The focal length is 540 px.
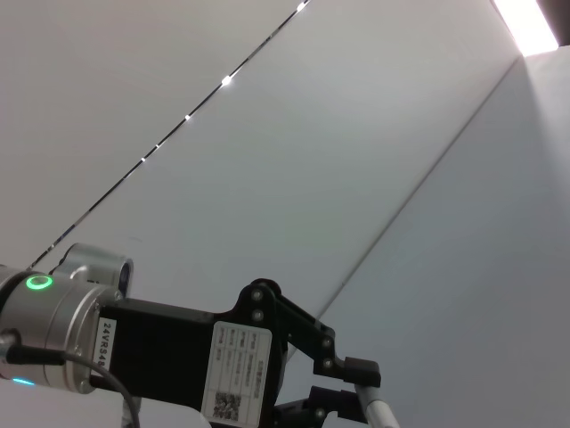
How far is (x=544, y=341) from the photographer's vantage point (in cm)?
58.8

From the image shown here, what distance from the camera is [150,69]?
0.733 metres

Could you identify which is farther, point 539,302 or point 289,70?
point 289,70

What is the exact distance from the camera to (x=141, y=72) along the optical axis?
2.376 ft

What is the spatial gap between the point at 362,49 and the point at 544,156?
1.115 feet

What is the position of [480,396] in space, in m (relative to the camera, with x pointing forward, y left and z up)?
(0.587, -0.204, -0.195)

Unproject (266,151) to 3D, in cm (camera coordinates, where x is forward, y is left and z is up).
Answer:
(83.2, 3.8, 9.9)

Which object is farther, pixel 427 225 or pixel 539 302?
pixel 427 225

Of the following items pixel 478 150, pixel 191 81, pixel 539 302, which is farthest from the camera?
pixel 478 150

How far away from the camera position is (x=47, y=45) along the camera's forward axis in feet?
2.120

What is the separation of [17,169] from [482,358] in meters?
0.583

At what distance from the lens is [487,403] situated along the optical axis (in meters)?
0.575

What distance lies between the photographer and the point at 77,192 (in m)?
0.680

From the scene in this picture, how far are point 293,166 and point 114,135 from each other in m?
0.277

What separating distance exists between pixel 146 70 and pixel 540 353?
0.592 meters

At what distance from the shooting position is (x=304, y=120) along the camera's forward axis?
34.05 inches

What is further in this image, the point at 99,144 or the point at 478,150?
the point at 478,150

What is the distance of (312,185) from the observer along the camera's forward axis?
863mm

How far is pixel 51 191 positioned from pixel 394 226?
20.94 inches

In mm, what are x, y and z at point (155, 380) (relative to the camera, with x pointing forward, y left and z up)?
(284, 71, -86)

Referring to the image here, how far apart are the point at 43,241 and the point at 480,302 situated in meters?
0.545

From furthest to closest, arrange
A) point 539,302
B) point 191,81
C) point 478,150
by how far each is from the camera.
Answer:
point 478,150, point 191,81, point 539,302

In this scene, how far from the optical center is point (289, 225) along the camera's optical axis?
841 millimetres
